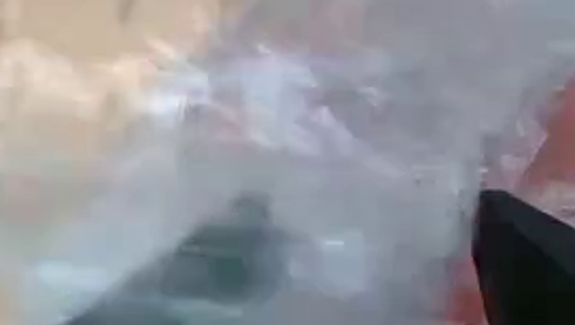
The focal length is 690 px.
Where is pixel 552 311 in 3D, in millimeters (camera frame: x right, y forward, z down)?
(30, 79, 17)

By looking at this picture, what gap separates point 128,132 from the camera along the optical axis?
0.243 meters

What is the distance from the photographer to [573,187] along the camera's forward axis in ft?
0.434

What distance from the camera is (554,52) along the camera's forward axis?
12.7 cm

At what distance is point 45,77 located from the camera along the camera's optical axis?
0.265m

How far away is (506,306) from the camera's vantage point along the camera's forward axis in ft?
0.301

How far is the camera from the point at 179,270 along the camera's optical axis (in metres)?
0.078

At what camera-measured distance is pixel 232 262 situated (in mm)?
81

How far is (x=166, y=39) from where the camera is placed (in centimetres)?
27.1

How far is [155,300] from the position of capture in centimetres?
7.1
